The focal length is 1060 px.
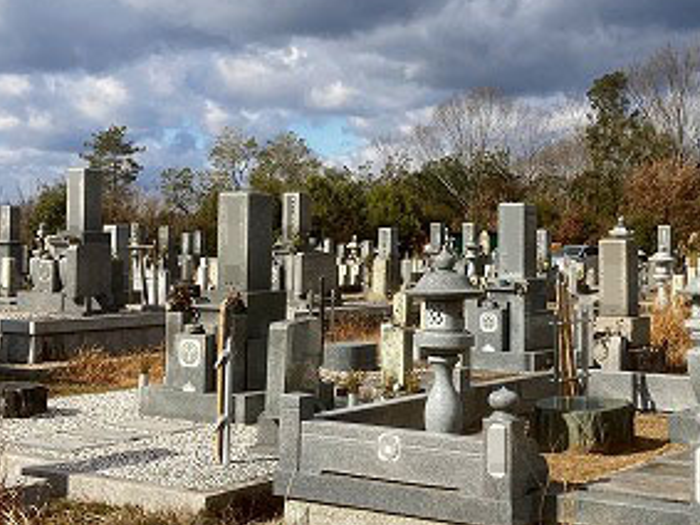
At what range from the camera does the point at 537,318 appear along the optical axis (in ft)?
59.6

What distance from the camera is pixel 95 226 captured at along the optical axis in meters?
21.9

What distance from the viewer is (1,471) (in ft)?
28.0

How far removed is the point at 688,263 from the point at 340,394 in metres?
24.8

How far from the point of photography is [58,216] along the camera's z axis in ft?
152

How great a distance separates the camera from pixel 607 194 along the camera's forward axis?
52.5 m

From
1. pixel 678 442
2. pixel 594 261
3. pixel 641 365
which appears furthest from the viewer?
pixel 594 261

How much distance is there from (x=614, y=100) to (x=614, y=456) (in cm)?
4904

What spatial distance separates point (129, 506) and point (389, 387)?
595 centimetres

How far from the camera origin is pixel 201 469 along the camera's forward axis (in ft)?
34.0

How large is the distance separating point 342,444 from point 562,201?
47.9 m

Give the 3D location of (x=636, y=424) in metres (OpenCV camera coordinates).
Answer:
(3.47, 1.96, 12.72)

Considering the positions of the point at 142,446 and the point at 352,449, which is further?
the point at 142,446

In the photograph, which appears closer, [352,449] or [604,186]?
[352,449]

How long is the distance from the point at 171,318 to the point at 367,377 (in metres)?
2.96

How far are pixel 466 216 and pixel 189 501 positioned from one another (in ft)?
152

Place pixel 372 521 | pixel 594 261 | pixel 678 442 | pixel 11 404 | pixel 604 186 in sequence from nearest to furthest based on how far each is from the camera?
pixel 372 521, pixel 678 442, pixel 11 404, pixel 594 261, pixel 604 186

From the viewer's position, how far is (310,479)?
27.6ft

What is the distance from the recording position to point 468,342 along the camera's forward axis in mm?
9445

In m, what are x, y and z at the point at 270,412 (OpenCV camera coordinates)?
(-0.84, 1.61, 11.65)

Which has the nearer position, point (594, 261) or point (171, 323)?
point (171, 323)

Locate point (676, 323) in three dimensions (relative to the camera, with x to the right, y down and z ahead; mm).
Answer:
(6483, 1205, 20730)

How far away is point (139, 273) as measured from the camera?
31.4m
